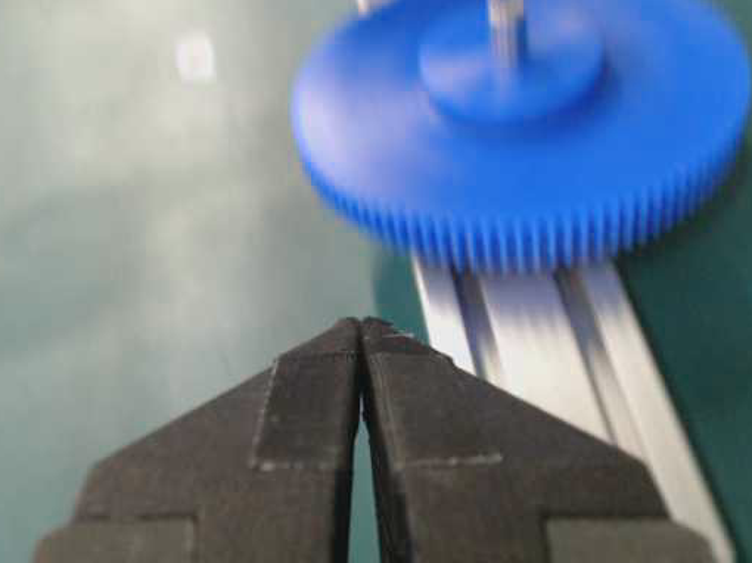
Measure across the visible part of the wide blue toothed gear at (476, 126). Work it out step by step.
Actual size ≈ 14.8 cm
Endpoints: (302, 159), (751, 74)
Size in pixels = √((751 − 302)² + (159 − 74)²) = 457 px
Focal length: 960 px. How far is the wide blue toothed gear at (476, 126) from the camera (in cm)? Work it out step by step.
Distance from the camera = focal length × actual size ÷ size in pixels = 960 × 14.8 ÷ 457 = 31.1 cm
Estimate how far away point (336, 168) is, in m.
0.31
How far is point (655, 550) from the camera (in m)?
0.08
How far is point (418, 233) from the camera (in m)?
0.30
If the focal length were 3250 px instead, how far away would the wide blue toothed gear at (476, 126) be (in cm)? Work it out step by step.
Distance from the camera = focal length × actual size ÷ size in pixels = 3250 × 14.8 ÷ 457 = 105.3 cm
